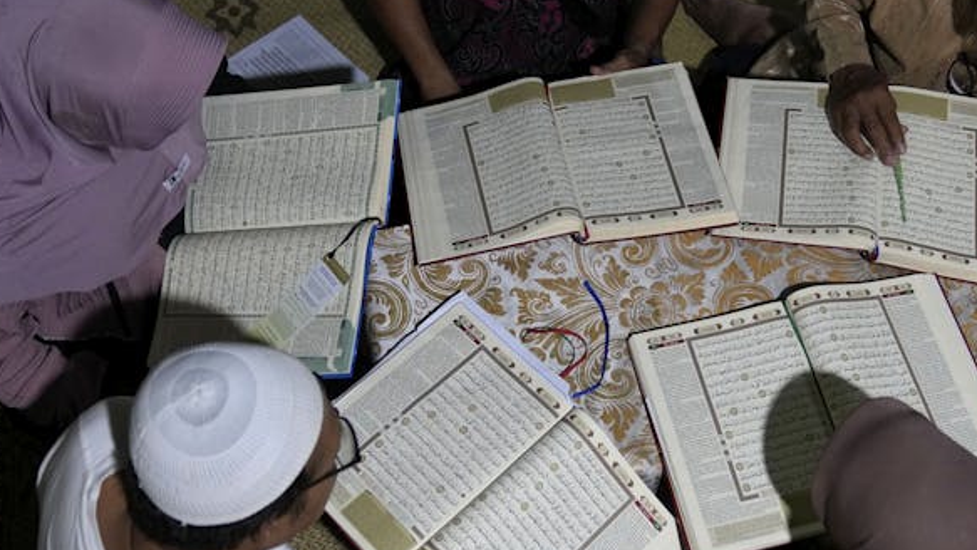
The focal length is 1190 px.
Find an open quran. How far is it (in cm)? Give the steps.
Location: (796, 398)
Endpoints: (662, 451), (964, 341)
Apparent size = sqrt((964 - 662)**2 + (451 - 341)**2) = 321 px
Real size ~ 38.8 cm
Distance from the camera = focal length * real size / apparent size = 1190 * 38.8 / 321 = 143.8 cm
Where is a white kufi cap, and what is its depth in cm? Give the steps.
Location: (223, 431)
Endpoints: (141, 487), (310, 373)
Apparent size = sqrt((310 - 141)**2 + (487 - 373)**2) = 204 px
Real size ~ 19.3 cm
Distance from the camera = focal length * real size / apparent size = 1190 * 19.3 / 204 = 112.6 cm
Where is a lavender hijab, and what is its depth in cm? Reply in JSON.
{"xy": [56, 138], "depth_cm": 143.8}
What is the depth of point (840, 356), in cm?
145.4
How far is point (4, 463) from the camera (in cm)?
199.9
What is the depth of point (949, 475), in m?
1.24
